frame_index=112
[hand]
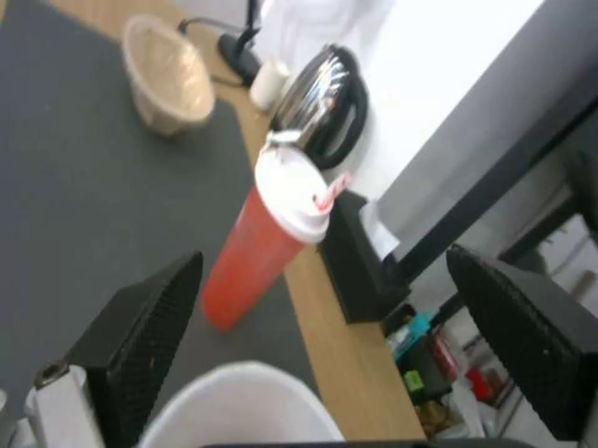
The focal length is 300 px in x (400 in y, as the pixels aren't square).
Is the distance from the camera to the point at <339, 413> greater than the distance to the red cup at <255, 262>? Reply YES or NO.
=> YES
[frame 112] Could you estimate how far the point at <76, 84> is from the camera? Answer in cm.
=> The point at <76, 84> lies at roughly 43 cm from the camera.
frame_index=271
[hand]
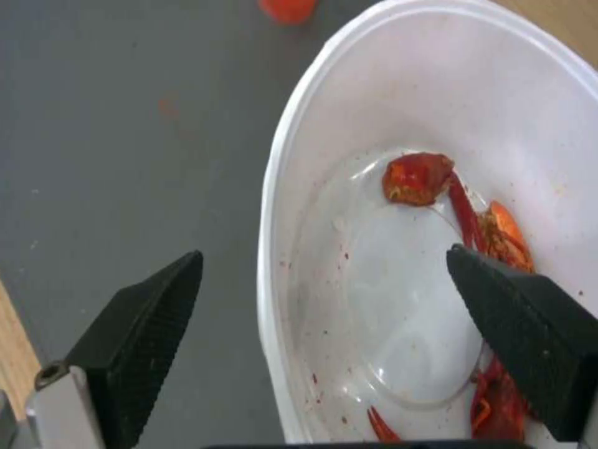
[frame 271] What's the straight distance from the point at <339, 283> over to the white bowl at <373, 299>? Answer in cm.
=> From the point at <339, 283> to the white bowl at <373, 299> it is 3 cm.
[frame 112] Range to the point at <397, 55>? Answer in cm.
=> The point at <397, 55> appears at a camera distance of 72 cm.
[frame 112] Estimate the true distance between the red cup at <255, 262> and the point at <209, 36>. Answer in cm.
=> As the crow flies, the red cup at <255, 262> to the point at <209, 36> is 71 cm.
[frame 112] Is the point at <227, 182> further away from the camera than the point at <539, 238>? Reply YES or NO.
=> NO
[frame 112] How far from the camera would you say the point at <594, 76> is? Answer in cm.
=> The estimated depth of the point at <594, 76> from the camera is 52 cm.
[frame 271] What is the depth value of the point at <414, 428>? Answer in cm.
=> The distance from the camera to the point at <414, 428> is 21 cm.
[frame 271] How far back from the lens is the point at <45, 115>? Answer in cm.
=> The camera sees the point at <45, 115> at a depth of 21 cm.
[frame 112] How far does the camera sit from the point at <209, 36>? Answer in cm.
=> Measured from the camera, the point at <209, 36> is 84 cm away.
